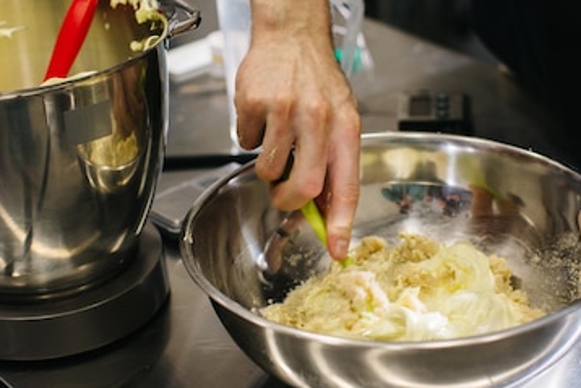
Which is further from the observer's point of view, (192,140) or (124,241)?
(192,140)

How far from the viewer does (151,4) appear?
110cm

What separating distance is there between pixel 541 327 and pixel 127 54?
22.0 inches

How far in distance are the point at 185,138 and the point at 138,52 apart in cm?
37

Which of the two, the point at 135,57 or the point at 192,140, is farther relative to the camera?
the point at 192,140

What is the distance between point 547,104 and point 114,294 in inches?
30.0

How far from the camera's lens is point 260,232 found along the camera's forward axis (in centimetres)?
112

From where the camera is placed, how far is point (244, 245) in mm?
1108

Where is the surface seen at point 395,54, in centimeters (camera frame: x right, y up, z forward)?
(17, 22, 171)

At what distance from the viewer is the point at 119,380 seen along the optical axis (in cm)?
103

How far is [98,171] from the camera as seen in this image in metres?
1.01

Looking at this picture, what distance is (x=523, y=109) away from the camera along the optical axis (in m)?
1.52

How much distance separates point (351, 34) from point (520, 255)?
49cm

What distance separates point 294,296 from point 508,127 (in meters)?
0.53

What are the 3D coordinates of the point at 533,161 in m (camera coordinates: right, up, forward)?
(0.25, 0.03, 1.10)

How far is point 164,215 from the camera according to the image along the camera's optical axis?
4.07ft

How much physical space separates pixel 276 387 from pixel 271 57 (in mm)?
340

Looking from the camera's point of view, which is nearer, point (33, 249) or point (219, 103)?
point (33, 249)

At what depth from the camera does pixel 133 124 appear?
102 centimetres

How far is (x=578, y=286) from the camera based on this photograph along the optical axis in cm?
103

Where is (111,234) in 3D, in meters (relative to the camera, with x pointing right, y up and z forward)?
(-0.18, -0.04, 1.06)
